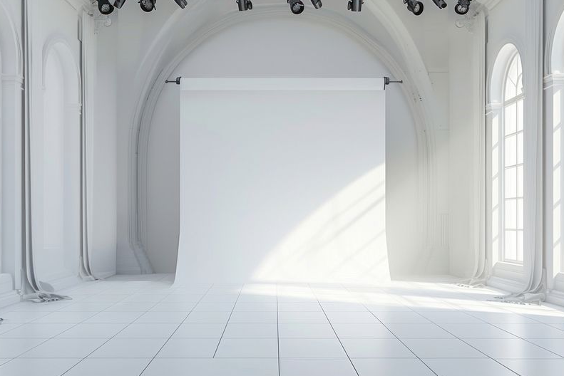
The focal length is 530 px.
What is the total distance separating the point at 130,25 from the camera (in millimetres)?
8189

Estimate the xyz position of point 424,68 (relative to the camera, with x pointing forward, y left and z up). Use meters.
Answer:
(8.26, -2.19, 1.84)

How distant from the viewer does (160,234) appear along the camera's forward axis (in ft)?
27.6

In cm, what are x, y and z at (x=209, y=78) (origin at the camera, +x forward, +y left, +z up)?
(725, 98, 148)

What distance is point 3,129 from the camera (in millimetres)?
5533

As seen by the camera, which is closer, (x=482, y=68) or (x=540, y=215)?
(x=540, y=215)

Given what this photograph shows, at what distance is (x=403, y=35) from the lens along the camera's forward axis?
325 inches

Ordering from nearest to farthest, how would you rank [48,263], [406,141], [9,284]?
[9,284] < [48,263] < [406,141]

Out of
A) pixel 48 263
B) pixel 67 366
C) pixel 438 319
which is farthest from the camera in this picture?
pixel 48 263

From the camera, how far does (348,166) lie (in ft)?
23.8

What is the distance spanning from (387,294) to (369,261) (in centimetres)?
119

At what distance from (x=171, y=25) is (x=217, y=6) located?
0.79 m

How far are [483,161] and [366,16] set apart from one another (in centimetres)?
300

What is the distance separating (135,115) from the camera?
8232mm

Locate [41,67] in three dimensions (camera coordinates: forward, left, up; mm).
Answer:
(6148, 2760, 1386)

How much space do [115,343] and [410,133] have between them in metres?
6.26

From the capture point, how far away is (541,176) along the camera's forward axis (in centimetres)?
564

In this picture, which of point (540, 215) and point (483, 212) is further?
point (483, 212)

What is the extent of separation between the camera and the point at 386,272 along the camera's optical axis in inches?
279

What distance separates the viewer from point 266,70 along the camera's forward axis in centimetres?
860

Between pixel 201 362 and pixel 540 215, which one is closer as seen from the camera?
pixel 201 362

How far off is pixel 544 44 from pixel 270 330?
4.18 meters

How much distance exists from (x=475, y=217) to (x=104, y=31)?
19.5ft
